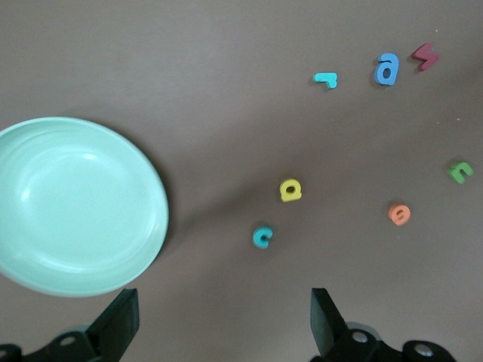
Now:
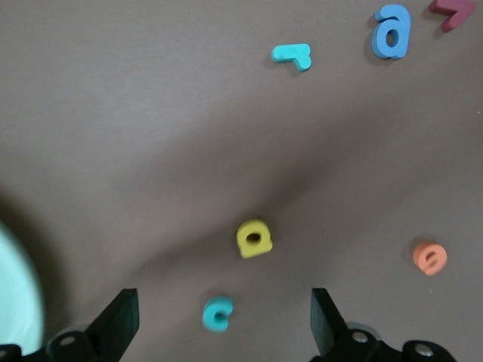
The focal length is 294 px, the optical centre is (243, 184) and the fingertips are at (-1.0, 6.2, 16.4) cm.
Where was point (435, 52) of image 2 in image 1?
[412, 83]
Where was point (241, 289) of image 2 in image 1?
[278, 222]
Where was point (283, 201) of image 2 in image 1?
[310, 168]
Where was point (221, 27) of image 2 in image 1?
[284, 58]
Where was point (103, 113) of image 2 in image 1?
[204, 98]
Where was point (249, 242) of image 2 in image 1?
[287, 192]
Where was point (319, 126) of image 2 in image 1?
[337, 123]
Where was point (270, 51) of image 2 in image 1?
[312, 76]
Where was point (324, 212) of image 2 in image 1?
[335, 178]
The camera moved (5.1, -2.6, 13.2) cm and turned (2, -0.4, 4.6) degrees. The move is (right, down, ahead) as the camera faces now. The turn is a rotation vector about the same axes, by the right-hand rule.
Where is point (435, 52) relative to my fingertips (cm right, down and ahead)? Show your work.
In image 1: (412, 83)
Lens distortion: small
With the camera's turn undone = (412, 83) rotated by (-2, 0.4, -4.6) degrees = (404, 81)
Parallax in x = 404 - 435 = -31 px
Pixels from centre = 404 - 243 = 161 px
Depth = (focal length · move right - pixels from centre · move ahead) / parallax = (294 · 5.1 - 161 · 13.2) / (-31) = (1499.4 - 2125.2) / (-31) = -625.8 / (-31) = 20.2 cm
Right of the camera ≈ 13.3 cm
Down from the camera ≈ -9.3 cm
Offset = (right, down, depth) - fingertips = (13.3, -9.3, 20.2) - (-1.0, 6.2, 16.4) = (14.3, -15.5, 3.8) cm
Would closing now pinch that exact spot? no
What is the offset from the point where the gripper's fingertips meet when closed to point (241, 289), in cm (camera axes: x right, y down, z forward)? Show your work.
In image 1: (278, 222)
Lens distortion: small
With the camera's turn undone = (278, 222) rotated by (-2, 0.4, -4.6) degrees = (284, 229)
Parallax in y = 229 - 289 = -60 px
Pixels from centre = 229 - 184 = 45 px
Depth = (focal length · move down - pixels from centre · move ahead) / parallax = (294 · (-2.6) - 45 · 13.2) / (-60) = (-764.4 - 594) / (-60) = -1358.4 / (-60) = 22.6 cm
Right of the camera = (x - centre x) · depth / focal length = (241 - 243) · 22.6 / 294 = -0.2 cm
Down from the camera = (y - centre y) · depth / focal length = (289 - 184) · 22.6 / 294 = 8.1 cm
Offset = (right, down, depth) - fingertips = (-0.2, 8.1, 22.6) - (-1.0, 6.2, 16.4) = (0.8, 1.9, 6.2) cm
Would closing now pinch that exact spot? no
